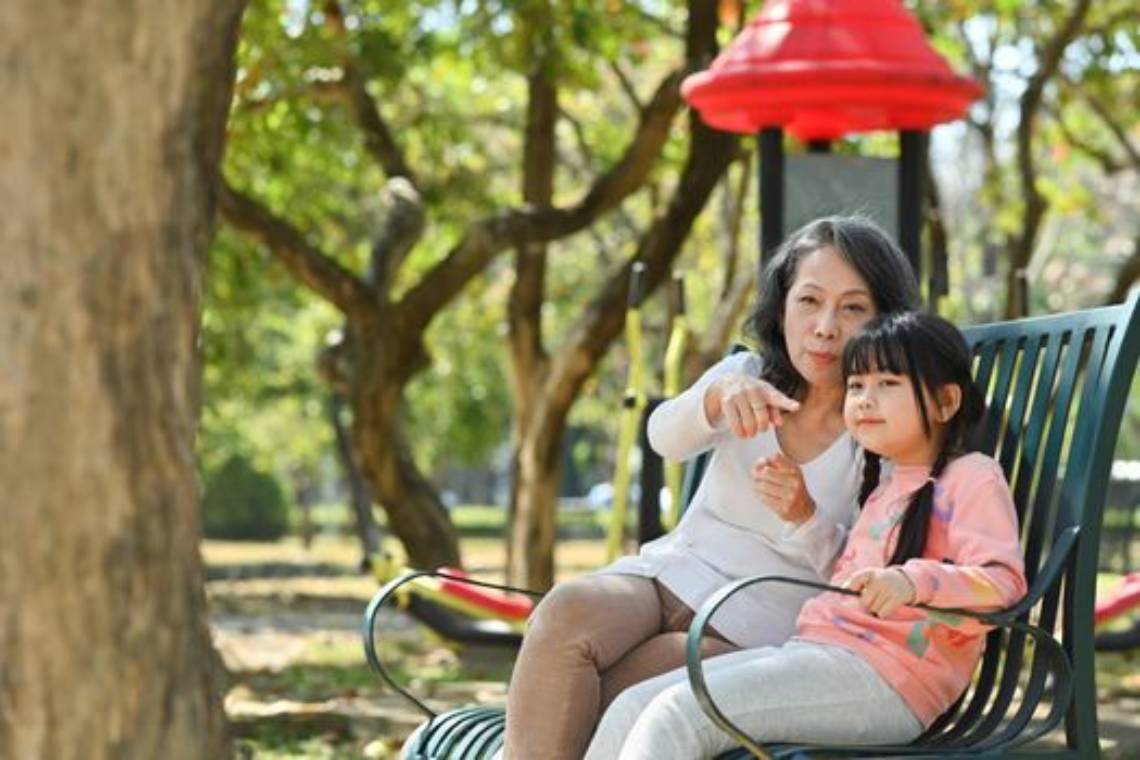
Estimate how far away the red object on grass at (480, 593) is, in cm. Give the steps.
Endpoints: (440, 580), (531, 612)
Physical size ≈ 35.6 cm
Size in the image = √((531 - 440)² + (612 - 580)²) = 96 px
Focal length ≈ 4160 px
Distance = focal length · physical size / size in the image = 4160 · 35.6 / 96 = 1542.7 cm
